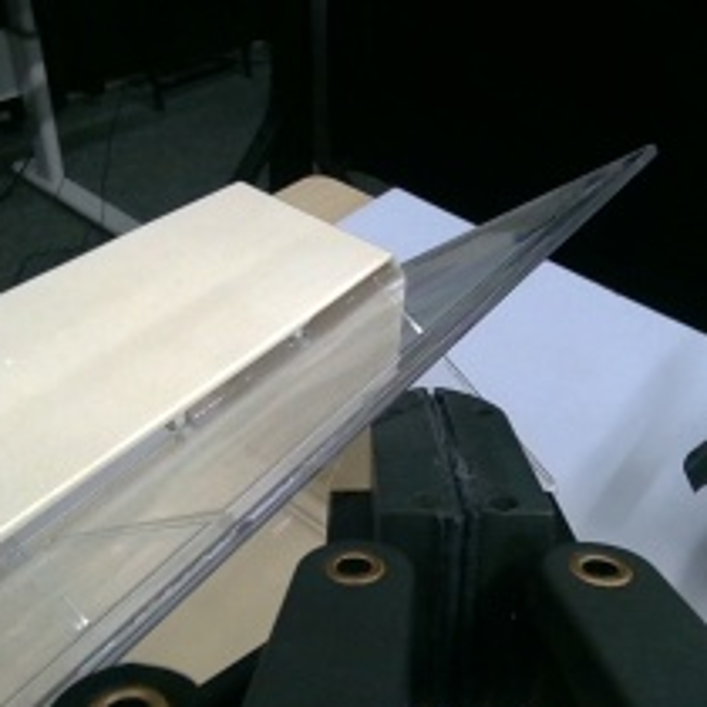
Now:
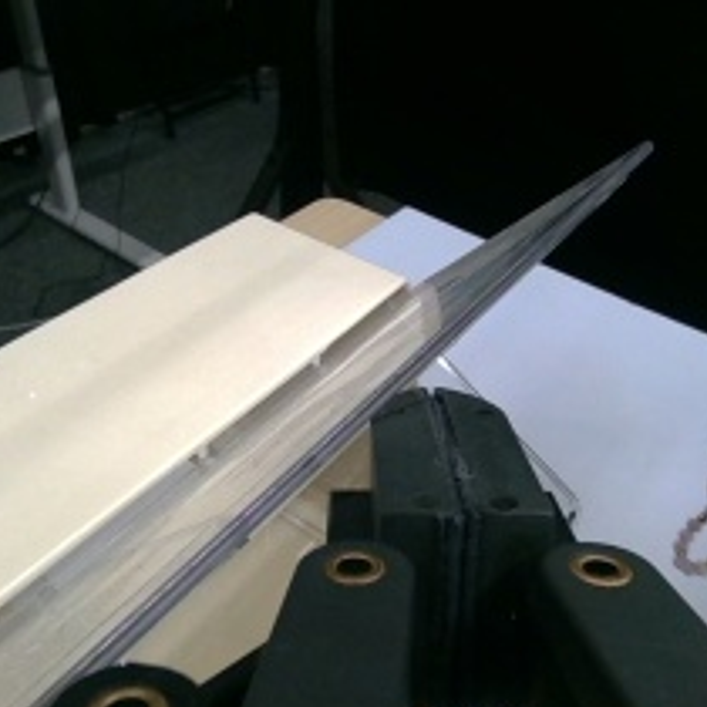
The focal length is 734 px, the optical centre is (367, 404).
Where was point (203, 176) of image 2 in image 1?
[191, 150]
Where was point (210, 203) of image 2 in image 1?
[197, 178]
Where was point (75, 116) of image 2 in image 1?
[62, 83]
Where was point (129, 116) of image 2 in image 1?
[117, 85]
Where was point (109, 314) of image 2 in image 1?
[88, 277]
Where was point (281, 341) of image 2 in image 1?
[263, 311]
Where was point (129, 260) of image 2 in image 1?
[113, 232]
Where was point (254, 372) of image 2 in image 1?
[234, 340]
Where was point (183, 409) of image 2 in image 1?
[161, 375]
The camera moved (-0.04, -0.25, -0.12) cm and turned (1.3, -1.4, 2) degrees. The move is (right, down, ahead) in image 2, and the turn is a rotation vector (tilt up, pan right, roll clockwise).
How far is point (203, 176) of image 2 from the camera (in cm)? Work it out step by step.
In image 1: (191, 150)
Lens distortion: small
Corrected for the turn = (191, 150) rotated by (-1.3, 1.4, -2) degrees = (203, 176)
Shift in x = 203 - 203 = 0 px, too small to triangulate
Depth by eye ~ 218.2 cm
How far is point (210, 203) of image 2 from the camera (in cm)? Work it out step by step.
In image 1: (197, 178)
Lens distortion: small
Corrected for the turn = (197, 178) rotated by (-1.3, 1.4, -2) degrees = (209, 203)
Shift in x = 209 - 210 = -1 px, too small to triangulate
Depth by eye ~ 207.3 cm
